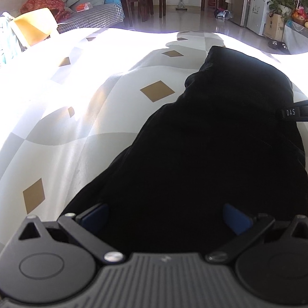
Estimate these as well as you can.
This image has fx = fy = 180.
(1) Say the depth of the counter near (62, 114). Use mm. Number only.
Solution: 325
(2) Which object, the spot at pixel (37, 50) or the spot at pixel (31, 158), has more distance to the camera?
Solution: spot at pixel (37, 50)
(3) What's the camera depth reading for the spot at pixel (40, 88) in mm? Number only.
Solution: 359
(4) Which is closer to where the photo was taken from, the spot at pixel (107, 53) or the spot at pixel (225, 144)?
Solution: spot at pixel (225, 144)
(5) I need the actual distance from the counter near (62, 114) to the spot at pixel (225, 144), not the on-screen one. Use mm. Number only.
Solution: 316
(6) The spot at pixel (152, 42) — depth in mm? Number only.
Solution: 557
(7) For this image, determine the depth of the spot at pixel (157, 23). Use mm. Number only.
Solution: 2179
